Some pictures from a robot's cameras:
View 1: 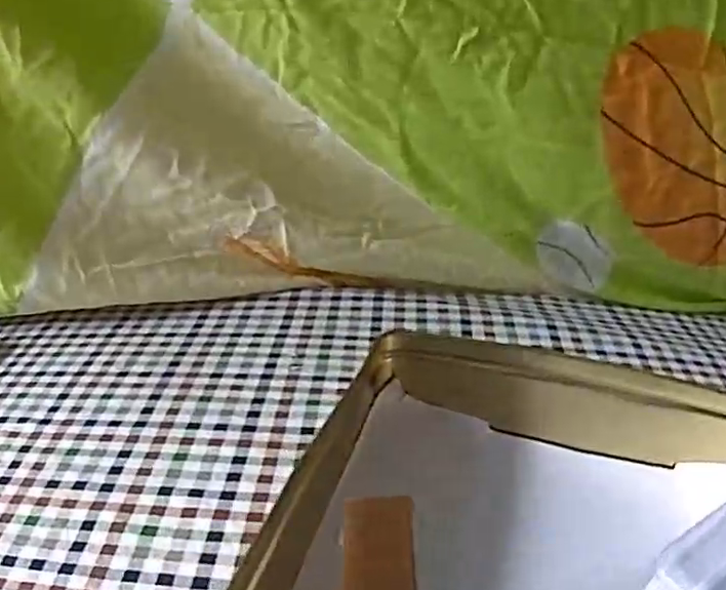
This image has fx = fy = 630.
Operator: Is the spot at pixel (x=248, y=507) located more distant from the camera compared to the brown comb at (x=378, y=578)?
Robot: yes
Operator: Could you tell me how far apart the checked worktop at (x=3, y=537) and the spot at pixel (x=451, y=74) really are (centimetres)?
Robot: 32.9
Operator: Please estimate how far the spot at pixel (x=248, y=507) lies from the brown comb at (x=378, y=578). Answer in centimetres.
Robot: 14.4
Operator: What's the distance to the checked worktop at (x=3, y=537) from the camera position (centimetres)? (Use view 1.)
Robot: 21.8
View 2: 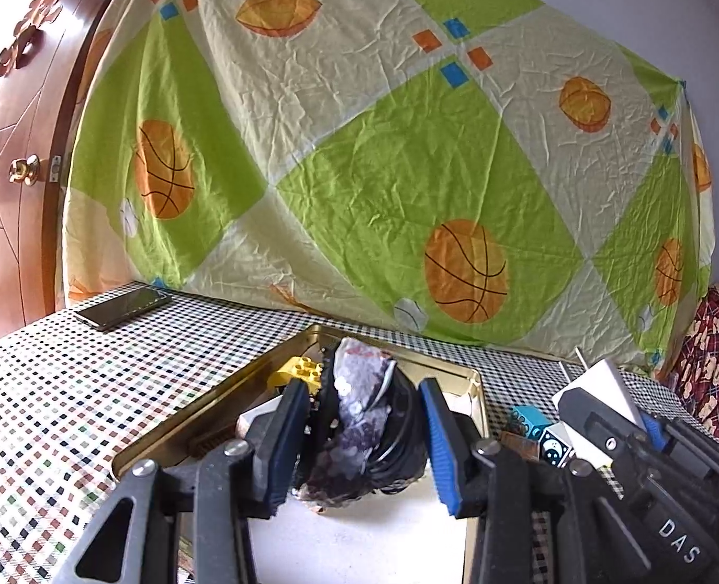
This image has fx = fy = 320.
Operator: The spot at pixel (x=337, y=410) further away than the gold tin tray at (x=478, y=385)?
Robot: no
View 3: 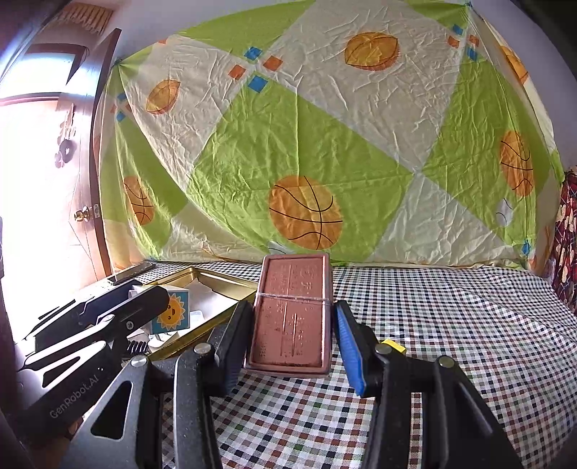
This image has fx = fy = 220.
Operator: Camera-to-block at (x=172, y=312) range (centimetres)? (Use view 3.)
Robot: 13.6
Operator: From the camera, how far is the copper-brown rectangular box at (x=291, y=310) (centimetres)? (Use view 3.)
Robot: 11.4
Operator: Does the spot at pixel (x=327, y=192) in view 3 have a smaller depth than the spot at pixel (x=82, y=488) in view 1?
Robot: no
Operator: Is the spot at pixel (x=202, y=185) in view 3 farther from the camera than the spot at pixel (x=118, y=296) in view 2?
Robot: yes
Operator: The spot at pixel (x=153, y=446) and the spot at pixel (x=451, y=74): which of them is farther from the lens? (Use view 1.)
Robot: spot at pixel (x=451, y=74)
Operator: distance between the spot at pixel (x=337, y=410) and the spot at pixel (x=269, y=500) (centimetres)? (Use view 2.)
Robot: 4.9
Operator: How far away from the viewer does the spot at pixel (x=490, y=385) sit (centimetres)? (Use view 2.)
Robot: 40.9
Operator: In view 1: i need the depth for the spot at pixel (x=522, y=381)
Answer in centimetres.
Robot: 26.9
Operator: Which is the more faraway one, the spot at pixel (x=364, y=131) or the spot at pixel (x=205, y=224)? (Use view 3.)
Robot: spot at pixel (x=205, y=224)
